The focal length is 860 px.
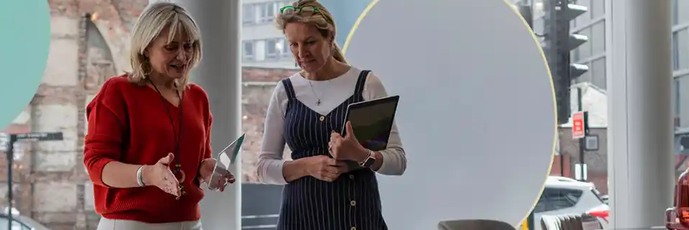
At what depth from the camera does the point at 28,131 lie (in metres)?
3.87

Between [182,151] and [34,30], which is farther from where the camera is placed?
[34,30]

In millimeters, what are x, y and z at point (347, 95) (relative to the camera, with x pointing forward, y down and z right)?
(2538, -58, 9)

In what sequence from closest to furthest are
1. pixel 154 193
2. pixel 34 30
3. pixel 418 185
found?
pixel 154 193 → pixel 34 30 → pixel 418 185

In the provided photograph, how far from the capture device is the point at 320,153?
8.31ft

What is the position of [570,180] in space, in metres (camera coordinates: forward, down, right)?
(5.56, 0.43, 1.47)

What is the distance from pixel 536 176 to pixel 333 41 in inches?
112

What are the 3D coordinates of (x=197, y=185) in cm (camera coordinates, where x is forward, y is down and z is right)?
(229, 19, -39)

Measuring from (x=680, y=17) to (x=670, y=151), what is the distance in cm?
193

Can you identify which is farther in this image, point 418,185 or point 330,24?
point 418,185

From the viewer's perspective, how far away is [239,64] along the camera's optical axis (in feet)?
13.9

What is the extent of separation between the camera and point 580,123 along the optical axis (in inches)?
221

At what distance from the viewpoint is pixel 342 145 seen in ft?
7.72

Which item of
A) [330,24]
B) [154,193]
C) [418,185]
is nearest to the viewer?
[154,193]

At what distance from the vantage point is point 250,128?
4.46 m

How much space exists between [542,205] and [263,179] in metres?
3.07

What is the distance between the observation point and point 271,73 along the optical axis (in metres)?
4.52

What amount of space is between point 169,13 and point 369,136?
0.66 metres

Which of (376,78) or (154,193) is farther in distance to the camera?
(376,78)

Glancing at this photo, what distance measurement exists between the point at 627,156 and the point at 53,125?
344cm

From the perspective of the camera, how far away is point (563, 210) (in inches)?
218

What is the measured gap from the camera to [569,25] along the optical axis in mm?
5646

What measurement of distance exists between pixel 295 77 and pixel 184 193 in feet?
2.00
